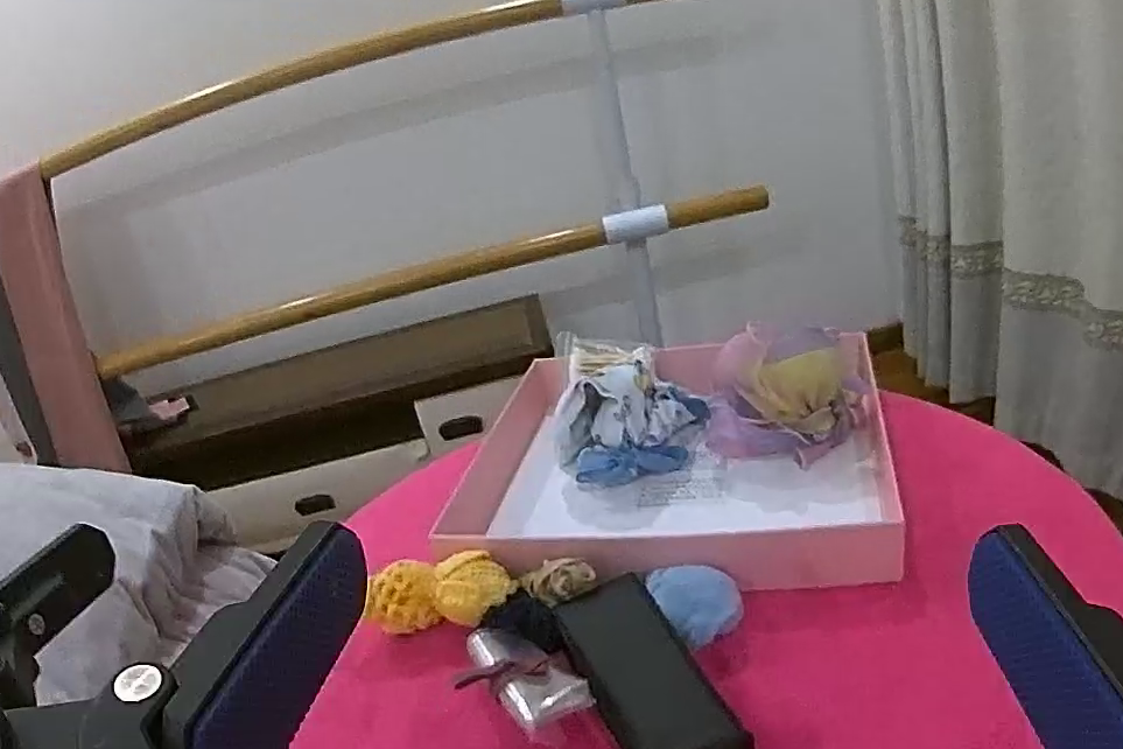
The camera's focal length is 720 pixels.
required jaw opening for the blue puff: 0.04 meters
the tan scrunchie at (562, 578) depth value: 0.37 meters
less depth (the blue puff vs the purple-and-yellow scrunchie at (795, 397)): The blue puff
